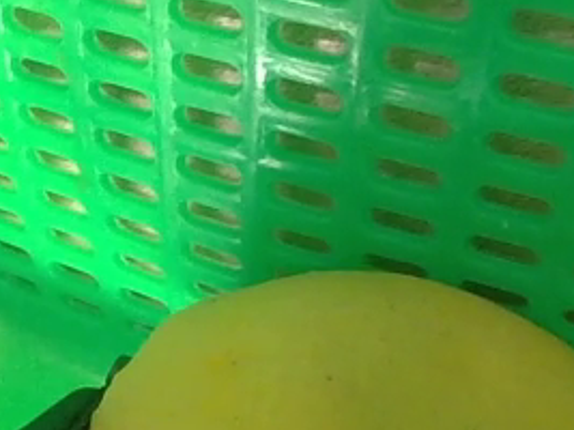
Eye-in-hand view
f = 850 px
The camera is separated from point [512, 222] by nine centimetres.
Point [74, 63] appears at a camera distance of ten centimetres.
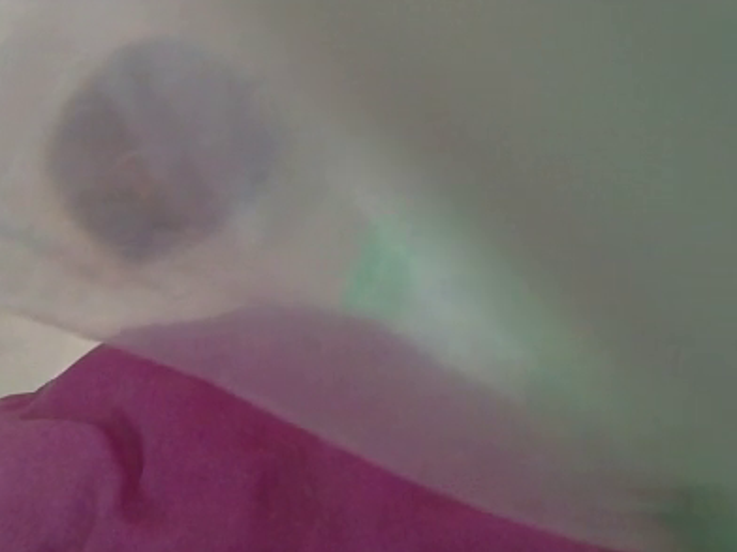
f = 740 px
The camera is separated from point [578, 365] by twenty-nine centimetres.
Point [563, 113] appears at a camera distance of twenty-eight centimetres.
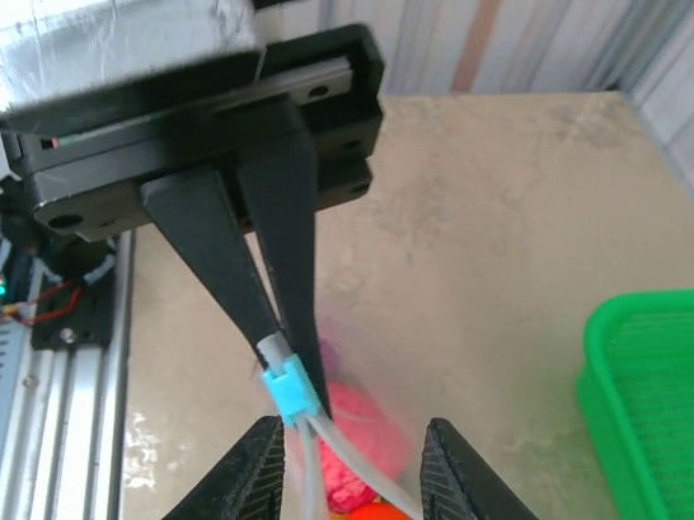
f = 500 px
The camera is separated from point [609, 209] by sixty-five centimetres.
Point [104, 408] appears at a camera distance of forty-five centimetres.
